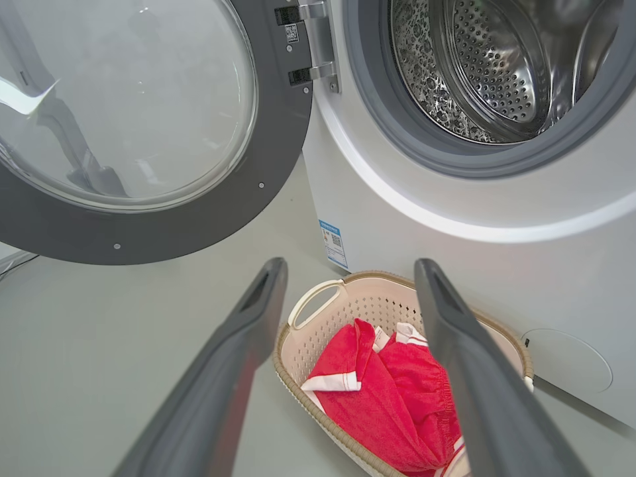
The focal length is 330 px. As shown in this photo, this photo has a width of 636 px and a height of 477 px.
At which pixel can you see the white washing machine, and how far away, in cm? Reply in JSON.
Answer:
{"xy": [509, 265], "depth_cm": 38.4}

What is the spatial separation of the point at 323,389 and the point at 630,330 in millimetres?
360

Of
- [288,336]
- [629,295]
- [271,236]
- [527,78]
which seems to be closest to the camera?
[629,295]

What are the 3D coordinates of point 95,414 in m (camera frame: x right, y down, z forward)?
(-0.384, 0.302, 0.543)

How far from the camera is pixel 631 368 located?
0.326m

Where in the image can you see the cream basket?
(325,299)

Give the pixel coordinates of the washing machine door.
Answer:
[92, 132]

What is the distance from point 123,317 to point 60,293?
0.941ft

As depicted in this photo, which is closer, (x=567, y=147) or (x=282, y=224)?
(x=567, y=147)

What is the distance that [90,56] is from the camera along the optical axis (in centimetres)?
31.8

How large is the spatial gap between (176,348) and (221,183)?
392 mm

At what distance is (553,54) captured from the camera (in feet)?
1.808

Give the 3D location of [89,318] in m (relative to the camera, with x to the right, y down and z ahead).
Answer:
(-0.542, 0.192, 0.775)

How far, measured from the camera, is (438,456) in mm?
341

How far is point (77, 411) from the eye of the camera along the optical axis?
1.818 ft

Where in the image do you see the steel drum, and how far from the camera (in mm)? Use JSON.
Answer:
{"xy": [490, 60], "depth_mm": 628}

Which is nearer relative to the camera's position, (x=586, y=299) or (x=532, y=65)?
(x=586, y=299)

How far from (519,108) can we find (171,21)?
0.608 meters

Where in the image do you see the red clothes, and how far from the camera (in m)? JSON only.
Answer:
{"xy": [377, 397], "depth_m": 0.391}

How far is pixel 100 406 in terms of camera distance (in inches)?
21.93

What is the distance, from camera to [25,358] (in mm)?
694

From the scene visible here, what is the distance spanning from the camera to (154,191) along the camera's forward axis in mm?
394
